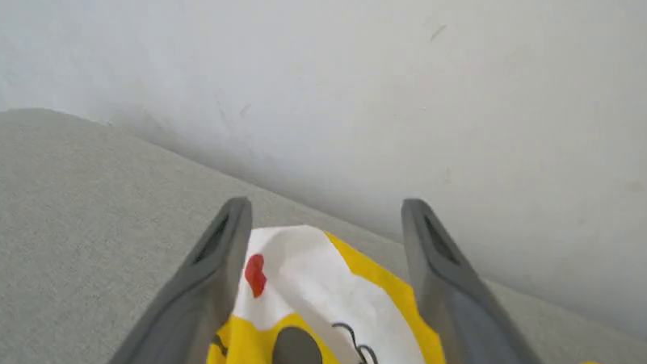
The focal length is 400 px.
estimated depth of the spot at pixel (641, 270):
31.0 cm.
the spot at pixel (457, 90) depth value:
28.8 cm.
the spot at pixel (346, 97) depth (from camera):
34.8 cm.
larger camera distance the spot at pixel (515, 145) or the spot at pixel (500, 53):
The spot at pixel (515, 145).
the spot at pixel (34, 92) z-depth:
73.9 cm.
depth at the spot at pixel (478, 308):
7.4 cm.
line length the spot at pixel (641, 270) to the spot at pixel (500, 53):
21.1 cm.
